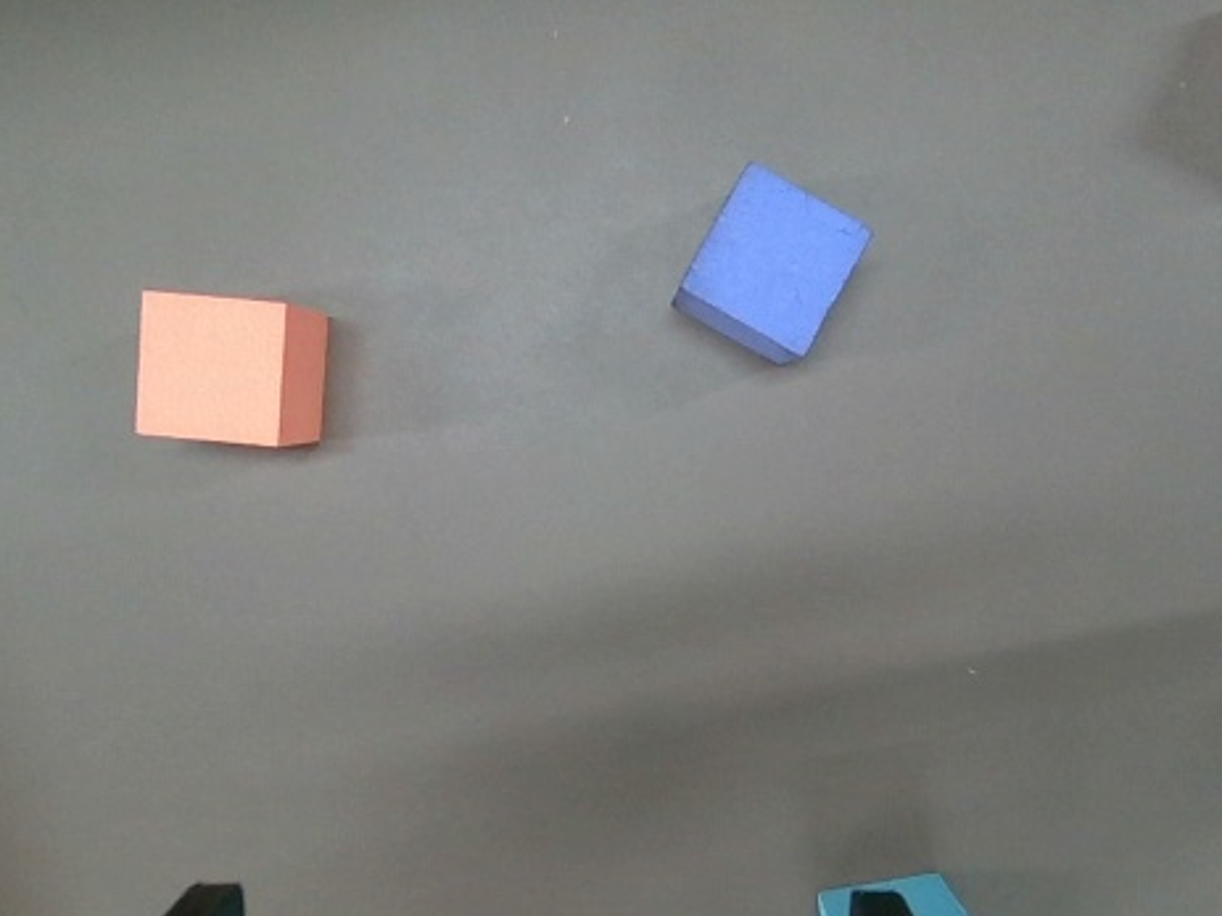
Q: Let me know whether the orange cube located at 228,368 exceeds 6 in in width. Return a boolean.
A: false
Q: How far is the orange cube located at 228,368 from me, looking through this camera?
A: roughly 41.8 cm
